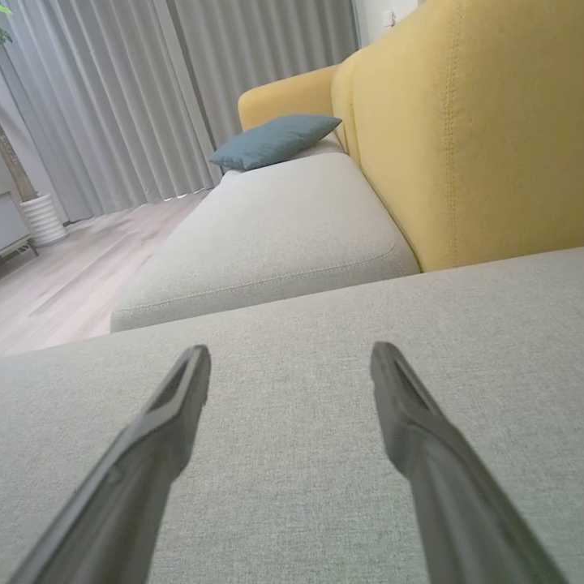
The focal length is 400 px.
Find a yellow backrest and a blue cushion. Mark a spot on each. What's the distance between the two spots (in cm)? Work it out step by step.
Yellow backrest: at (513, 112), depth: about 46.1 cm
Blue cushion: at (271, 143), depth: about 163.5 cm
Offset across the image: about 59.2 cm
Depth offset = 163.5 - 46.1 = 117.4 cm
Straight-line distance = sqrt(offset across the image^2 + depth offset^2) = sqrt(59.2^2 + 117.4^2) = 131.5 cm
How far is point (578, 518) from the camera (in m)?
0.19
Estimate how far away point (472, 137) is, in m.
0.49
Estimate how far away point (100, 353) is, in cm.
48.1
